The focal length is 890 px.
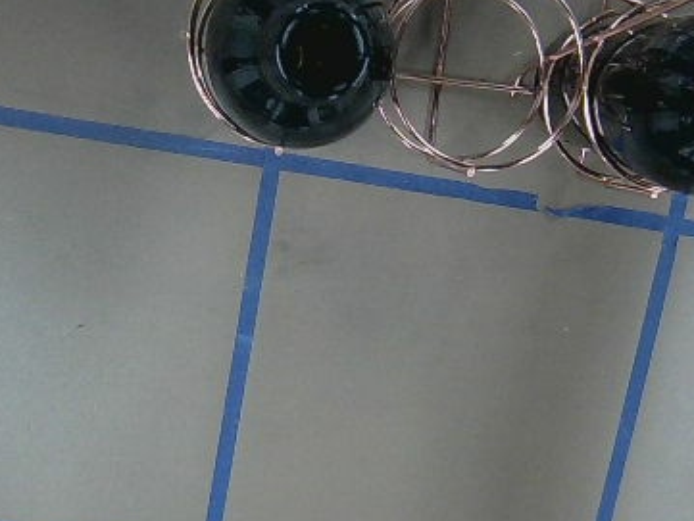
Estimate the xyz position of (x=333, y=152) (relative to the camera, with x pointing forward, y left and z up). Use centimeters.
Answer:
(49.5, 0.8, 6.0)

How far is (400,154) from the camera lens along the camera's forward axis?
19.64 inches

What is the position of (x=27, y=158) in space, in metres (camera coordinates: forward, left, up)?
(0.481, 0.173, 0.055)

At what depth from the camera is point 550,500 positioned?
54.1 cm

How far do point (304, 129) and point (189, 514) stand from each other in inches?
11.23

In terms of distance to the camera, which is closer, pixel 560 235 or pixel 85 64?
pixel 85 64

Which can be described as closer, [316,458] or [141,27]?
[141,27]

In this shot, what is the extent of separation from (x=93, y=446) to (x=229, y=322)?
108 mm

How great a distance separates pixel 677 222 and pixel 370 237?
181mm

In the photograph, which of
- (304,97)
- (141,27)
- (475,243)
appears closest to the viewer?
(304,97)

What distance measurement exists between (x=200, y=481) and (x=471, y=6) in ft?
1.021

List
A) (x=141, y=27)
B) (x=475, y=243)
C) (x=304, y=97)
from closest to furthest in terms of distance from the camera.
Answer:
1. (x=304, y=97)
2. (x=141, y=27)
3. (x=475, y=243)

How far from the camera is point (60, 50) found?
474 mm

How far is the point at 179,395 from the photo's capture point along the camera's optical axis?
50.9cm

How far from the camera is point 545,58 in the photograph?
494 millimetres

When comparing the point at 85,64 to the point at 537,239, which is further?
the point at 537,239

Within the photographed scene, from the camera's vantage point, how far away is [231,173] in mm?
492

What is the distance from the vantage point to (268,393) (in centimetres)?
51.4

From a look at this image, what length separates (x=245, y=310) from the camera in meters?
0.505

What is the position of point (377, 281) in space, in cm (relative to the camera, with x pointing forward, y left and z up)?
(51.0, -1.8, -1.2)

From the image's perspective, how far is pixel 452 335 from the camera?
51.9cm

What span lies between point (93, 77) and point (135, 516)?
25.2 cm

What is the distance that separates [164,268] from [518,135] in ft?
0.674
